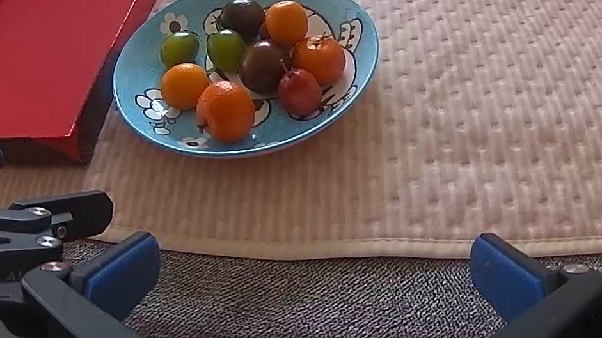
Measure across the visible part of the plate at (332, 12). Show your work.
Real size ≈ 20.0 cm
Opposite edges: (115, 100), (376, 34)
Size in the image = √((376 - 115)² + (100 - 34)²) = 269 px
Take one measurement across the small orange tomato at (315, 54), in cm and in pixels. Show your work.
Real size ≈ 3.8 cm
Opposite edges: (299, 42), (342, 73)
Size in the image = √((342 - 299)² + (73 - 42)²) = 53 px
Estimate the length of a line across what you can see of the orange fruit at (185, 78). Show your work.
Real size ≈ 3.6 cm
Opposite edges: (170, 105), (195, 63)
Size in the image = √((195 - 170)² + (105 - 63)²) = 49 px
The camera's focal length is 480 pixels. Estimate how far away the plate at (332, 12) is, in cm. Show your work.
Depth = focal length · real size / size in the image = 480 · 20.0 / 269 = 35.7 cm
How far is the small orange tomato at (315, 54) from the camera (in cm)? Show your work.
Depth = focal length · real size / size in the image = 480 · 3.8 / 53 = 34.4 cm
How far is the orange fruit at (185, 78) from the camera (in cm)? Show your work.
Depth = focal length · real size / size in the image = 480 · 3.6 / 49 = 35.3 cm
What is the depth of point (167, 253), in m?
0.288
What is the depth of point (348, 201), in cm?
29.4
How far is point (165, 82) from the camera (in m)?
0.341
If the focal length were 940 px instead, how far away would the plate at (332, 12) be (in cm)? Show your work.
Depth = focal length · real size / size in the image = 940 · 20.0 / 269 = 69.9 cm
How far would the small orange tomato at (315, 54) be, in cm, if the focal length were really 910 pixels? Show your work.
Depth = focal length · real size / size in the image = 910 · 3.8 / 53 = 65.2 cm
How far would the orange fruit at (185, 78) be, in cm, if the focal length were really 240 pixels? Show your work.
Depth = focal length · real size / size in the image = 240 · 3.6 / 49 = 17.6 cm
